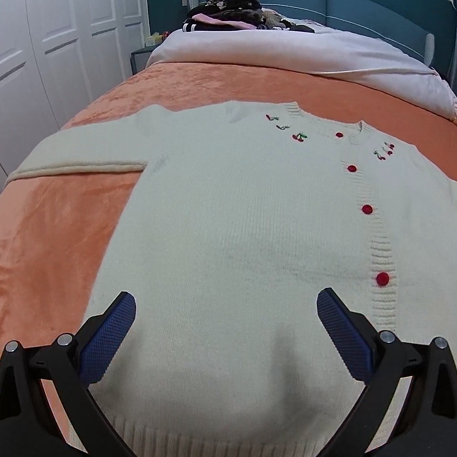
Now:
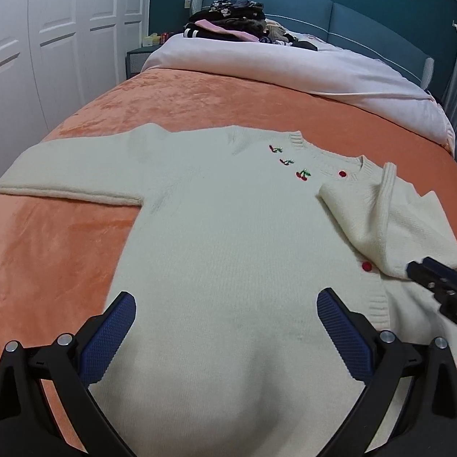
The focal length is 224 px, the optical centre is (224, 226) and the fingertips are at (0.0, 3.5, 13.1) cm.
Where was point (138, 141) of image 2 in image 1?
[142, 121]
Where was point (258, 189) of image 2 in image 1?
[254, 149]
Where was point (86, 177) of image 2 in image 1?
[96, 152]
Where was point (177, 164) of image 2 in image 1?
[178, 134]
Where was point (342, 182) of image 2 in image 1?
[339, 142]
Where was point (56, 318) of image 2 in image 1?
[63, 270]
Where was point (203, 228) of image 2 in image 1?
[200, 181]
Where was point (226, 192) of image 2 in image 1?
[223, 152]
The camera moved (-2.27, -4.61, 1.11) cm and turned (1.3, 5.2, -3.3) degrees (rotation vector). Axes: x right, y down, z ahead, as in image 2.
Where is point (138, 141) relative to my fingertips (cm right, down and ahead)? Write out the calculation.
In image 1: (142, 121)
Lens distortion: too large to triangulate
Depth ≈ 29.1 cm
Right of the camera ≈ -12.4 cm
Down from the camera ≈ -12.3 cm
Offset = (right, down, depth) - fingertips = (-12.4, -12.3, 29.1) - (0.0, 3.5, 13.1) = (-12.4, -15.8, 16.0) cm
Between the fingers? no
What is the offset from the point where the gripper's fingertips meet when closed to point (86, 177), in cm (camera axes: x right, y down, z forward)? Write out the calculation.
In image 1: (96, 152)
Lens distortion: too large to triangulate
Depth ≈ 23.9 cm
Right of the camera ≈ -17.4 cm
Down from the camera ≈ -6.3 cm
Offset = (right, down, depth) - fingertips = (-17.4, -6.3, 23.9) - (0.0, 3.5, 13.1) = (-17.4, -9.8, 10.8) cm
Between the fingers? no
